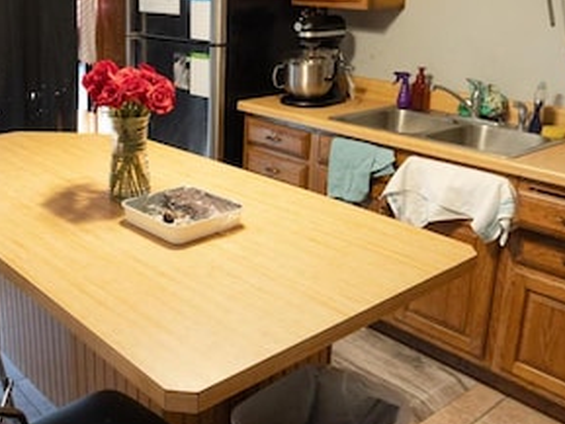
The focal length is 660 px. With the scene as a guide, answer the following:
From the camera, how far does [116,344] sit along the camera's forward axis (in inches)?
43.6

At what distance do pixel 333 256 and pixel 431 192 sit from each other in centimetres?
115

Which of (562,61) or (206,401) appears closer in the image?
(206,401)

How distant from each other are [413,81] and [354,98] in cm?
31

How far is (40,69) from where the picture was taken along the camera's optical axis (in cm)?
374

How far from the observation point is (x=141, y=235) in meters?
1.55

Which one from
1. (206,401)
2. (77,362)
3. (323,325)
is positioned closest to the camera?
(206,401)

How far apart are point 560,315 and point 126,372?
1.78m

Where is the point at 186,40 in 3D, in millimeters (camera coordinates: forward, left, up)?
(3188, 472, 852)

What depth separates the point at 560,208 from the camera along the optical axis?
231 centimetres

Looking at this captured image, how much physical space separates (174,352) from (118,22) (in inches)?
122

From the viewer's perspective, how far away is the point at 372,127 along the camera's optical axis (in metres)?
2.92

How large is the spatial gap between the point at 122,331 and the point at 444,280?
2.29 feet

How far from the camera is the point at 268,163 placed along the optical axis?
317 centimetres

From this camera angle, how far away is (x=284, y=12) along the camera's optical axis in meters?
3.29

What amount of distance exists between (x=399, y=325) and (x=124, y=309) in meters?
1.89

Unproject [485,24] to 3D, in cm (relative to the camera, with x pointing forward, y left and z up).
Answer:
(299, -85, 81)

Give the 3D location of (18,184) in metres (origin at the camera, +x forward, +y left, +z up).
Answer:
(1.84, 0.77, 0.08)

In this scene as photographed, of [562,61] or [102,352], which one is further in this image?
[562,61]

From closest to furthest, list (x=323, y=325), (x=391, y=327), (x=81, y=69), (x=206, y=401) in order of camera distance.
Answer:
(x=206, y=401) → (x=323, y=325) → (x=391, y=327) → (x=81, y=69)

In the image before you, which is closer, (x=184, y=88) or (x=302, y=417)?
(x=302, y=417)

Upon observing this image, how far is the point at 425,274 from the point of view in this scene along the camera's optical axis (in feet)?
4.79

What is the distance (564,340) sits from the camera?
8.04 ft
